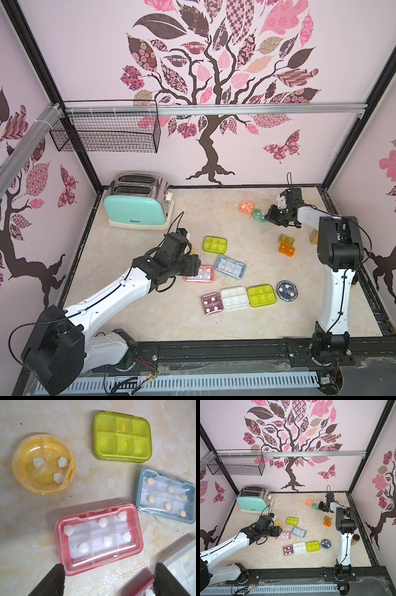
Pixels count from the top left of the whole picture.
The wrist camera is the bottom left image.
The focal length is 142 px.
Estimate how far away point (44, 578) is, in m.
0.080
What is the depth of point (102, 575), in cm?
20.1
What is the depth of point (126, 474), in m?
0.236
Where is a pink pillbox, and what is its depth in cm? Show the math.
Pixel: (98, 539)
Opposite edges: (58, 548), (140, 530)
Span in pixels = sqrt((140 - 58)^2 + (548 - 530)^2) = 84 px
True span ≈ 11.5 cm
Depth = focal length * true span / span in pixels = 142 * 11.5 / 84 = 19.4 cm
